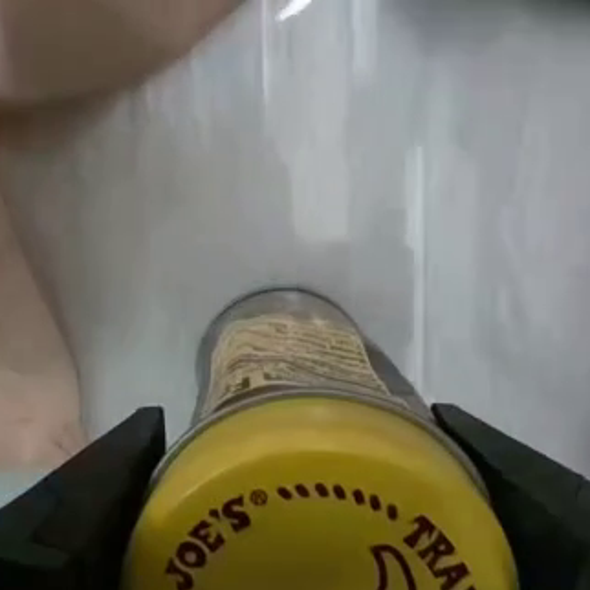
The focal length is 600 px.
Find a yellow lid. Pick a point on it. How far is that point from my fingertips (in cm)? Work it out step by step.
Where the fingertips would meet: at (297, 439), depth ≈ 11.0 cm
Yellow lid: at (321, 552), depth ≈ 6.5 cm
Forward = object depth − fingertip depth = 6.5 − 11.0 = -4.5 cm
Right of the fingertips ≈ -0.1 cm
Down from the fingertips ≈ 0.5 cm
Distance = √(forward² + right² + down²) = √((-4.5)² + (-0.1)² + 0.5²) = 4.5 cm
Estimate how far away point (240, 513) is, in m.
0.064
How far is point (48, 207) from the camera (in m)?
0.170
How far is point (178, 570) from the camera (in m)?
0.066
